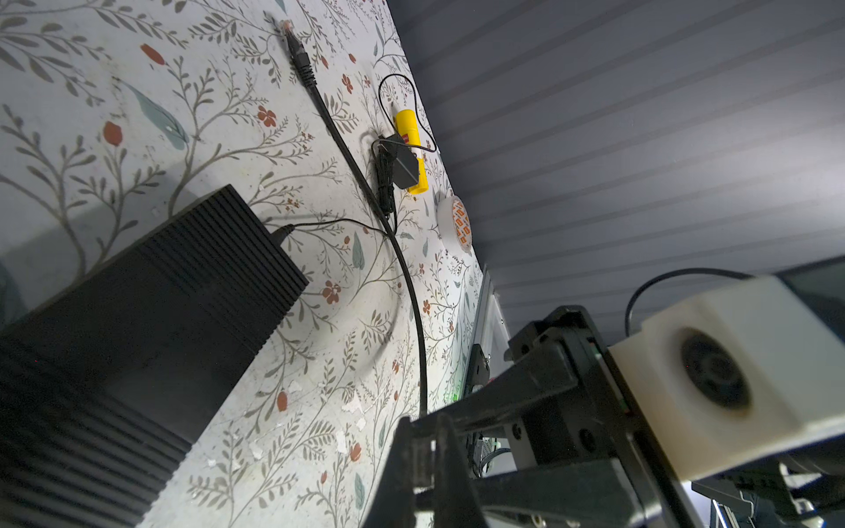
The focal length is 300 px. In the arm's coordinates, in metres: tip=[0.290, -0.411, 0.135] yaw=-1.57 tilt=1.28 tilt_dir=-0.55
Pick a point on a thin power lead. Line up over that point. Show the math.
Thin power lead: pixel (320, 223)
Going straight down, the gripper lands at: (209, 437)
Gap right in the image ≈ 0.038 m
Gap up in the image ≈ 0.140 m
Image right, in the arm's axes = (cos(yaw), sin(yaw)) = (cos(-1.57), sin(-1.57)) = (0.001, -1.000)
Image up, in the arm's axes = (-sin(yaw), cos(yaw)) = (1.000, 0.001)
Move = gap right · image right + gap up · image up = 0.038 · (0.001, -1.000) + 0.140 · (1.000, 0.001) = (0.140, -0.038) m
Goal = tip + move = (0.290, -0.411) + (0.140, -0.038) = (0.430, -0.449) m
Length of the move = √(0.140² + (-0.038)²) = 0.145 m
Lined up to begin with (within 0.02 m)? 0.145 ≥ 0.02, so no
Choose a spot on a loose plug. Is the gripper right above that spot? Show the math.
Loose plug: pixel (287, 27)
Going straight down, the gripper lands at: (209, 437)
Gap right in the image ≈ -0.034 m (as if seen from straight overhead; perspective puts the point's pixel right of the landing spot)
Gap up in the image ≈ 0.276 m
Image right, in the arm's axes = (cos(yaw), sin(yaw)) = (cos(-1.57), sin(-1.57)) = (0.001, -1.000)
Image up, in the arm's axes = (-sin(yaw), cos(yaw)) = (1.000, 0.001)
Move = gap right · image right + gap up · image up = -0.034 · (0.001, -1.000) + 0.276 · (1.000, 0.001) = (0.276, 0.034) m
Goal = tip + move = (0.290, -0.411) + (0.276, 0.034) = (0.566, -0.377) m
Length of the move = √(0.276² + 0.034²) = 0.278 m
Lined up (within 0.02 m)? 0.278 ≥ 0.02, so no
